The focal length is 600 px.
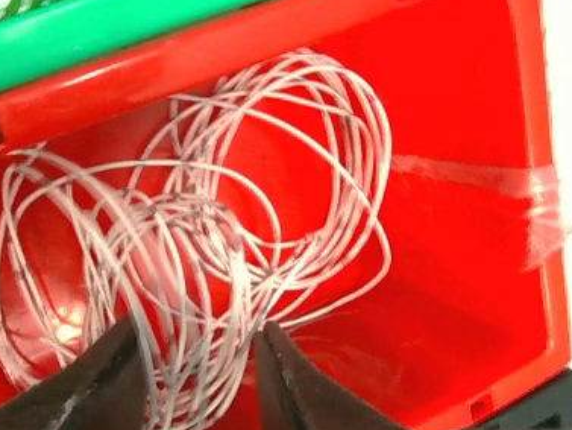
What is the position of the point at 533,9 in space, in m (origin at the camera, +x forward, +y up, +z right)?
(0.143, 0.046, 0.055)

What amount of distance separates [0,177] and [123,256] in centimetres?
4.5

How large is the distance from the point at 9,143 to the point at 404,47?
11.2 centimetres

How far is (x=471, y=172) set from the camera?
6.65 inches

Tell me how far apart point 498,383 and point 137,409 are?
10.1 centimetres

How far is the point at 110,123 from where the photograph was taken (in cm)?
18.1

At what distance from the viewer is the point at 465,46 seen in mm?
154

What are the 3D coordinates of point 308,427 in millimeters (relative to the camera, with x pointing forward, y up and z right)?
(79, -29, 3)

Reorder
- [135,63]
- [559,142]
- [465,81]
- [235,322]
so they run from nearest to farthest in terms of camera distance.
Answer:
1. [135,63]
2. [465,81]
3. [235,322]
4. [559,142]

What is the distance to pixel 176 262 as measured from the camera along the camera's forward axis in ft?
0.650

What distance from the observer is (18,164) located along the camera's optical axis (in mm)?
172

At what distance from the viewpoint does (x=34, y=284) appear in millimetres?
181

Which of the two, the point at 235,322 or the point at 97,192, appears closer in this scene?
the point at 97,192

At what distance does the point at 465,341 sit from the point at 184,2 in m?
0.130

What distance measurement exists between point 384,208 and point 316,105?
4.2 centimetres

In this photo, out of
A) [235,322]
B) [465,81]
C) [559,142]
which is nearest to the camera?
[465,81]

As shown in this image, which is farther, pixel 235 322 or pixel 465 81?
pixel 235 322

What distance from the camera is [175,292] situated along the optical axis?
20.0 centimetres

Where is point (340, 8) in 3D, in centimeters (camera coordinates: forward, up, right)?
(12.3, 4.1, 1.0)

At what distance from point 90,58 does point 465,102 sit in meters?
0.098

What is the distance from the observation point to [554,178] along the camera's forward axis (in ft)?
0.518

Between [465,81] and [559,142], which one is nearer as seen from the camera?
[465,81]

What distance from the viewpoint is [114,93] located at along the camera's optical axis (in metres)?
0.107
